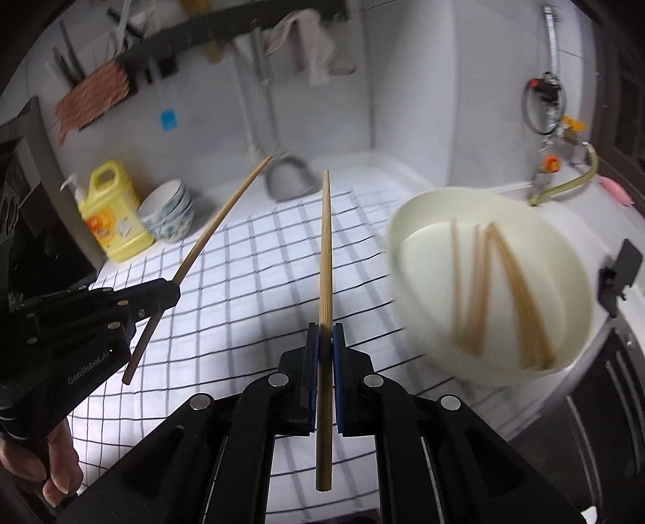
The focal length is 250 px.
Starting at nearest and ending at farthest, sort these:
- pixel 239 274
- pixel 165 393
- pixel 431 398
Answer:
pixel 431 398 → pixel 165 393 → pixel 239 274

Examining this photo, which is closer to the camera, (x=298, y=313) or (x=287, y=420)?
(x=287, y=420)

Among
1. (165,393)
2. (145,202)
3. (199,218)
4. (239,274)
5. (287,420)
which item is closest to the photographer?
(287,420)

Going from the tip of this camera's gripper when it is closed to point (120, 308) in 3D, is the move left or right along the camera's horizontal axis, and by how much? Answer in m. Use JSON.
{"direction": "left", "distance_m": 0.112}

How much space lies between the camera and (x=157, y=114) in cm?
33.2

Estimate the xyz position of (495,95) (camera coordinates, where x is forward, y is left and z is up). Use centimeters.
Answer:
(24.4, -27.7, 28.9)

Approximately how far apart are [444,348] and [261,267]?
0.277 m

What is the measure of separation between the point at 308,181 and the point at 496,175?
379mm

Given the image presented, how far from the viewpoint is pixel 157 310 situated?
0.417 feet

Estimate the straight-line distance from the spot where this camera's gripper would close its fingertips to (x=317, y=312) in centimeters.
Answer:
17.2

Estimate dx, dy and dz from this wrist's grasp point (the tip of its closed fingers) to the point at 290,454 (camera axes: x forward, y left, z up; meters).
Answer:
(0.059, 0.033, -0.133)

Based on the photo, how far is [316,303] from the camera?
310 mm

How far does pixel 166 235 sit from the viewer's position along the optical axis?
415mm

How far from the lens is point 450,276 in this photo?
281mm

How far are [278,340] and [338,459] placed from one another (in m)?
0.151

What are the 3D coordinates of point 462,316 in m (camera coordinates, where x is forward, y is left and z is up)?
(0.243, -0.154, -0.046)

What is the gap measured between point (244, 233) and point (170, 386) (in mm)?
276

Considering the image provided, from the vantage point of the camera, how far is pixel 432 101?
29.5 centimetres

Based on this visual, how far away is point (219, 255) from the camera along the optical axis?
0.392 meters

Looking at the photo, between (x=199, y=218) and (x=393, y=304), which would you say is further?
(x=199, y=218)

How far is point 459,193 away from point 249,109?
1.380 ft

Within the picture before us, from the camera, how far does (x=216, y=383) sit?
247mm

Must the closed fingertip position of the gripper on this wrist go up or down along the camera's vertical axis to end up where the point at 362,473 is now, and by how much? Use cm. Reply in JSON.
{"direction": "down", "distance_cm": 14.1}

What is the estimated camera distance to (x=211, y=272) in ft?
1.215

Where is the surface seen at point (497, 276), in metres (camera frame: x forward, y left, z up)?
(0.269, -0.230, -0.002)

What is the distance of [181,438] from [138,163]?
1.871 feet

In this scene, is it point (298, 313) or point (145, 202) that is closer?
point (298, 313)
